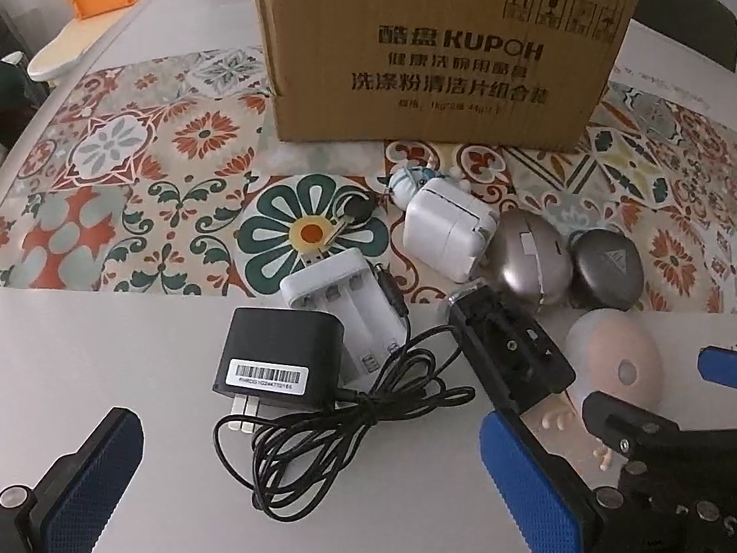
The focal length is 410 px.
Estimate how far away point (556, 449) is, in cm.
17.2
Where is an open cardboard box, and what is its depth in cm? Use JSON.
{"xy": [440, 36], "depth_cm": 19.4}
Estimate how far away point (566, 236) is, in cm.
23.2
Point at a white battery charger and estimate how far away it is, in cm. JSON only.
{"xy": [350, 302], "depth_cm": 21.1}
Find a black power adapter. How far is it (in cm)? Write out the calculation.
Position in the image: (280, 359)
Edges: (222, 353), (341, 364)
Size in the image = sqrt((341 - 222)^2 + (364 - 353)^2) = 120 px
Actual size ≈ 5.3 cm
Depth = focal length * actual size / size in the image = 410 * 5.3 / 120 = 18.1 cm
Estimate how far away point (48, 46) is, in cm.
102.7
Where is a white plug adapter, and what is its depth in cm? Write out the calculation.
Position in the image: (446, 229)
Edges: (408, 201), (485, 254)
Size in the image = sqrt((485 - 408)^2 + (254 - 201)^2) = 93 px
Actual size ≈ 4.6 cm
Depth = focal length * actual size / size in the image = 410 * 4.6 / 93 = 20.3 cm
